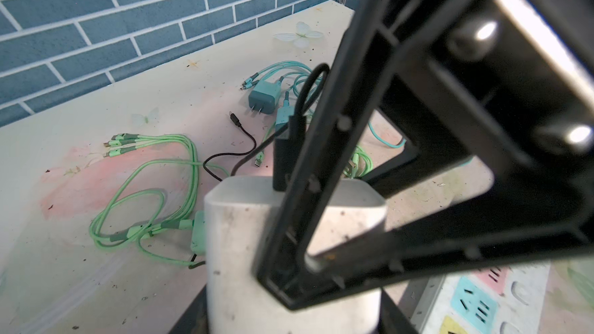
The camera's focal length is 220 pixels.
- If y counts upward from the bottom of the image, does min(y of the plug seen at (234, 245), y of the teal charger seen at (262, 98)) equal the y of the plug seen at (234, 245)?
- yes
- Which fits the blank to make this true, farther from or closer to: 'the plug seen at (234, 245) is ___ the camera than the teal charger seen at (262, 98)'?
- closer to
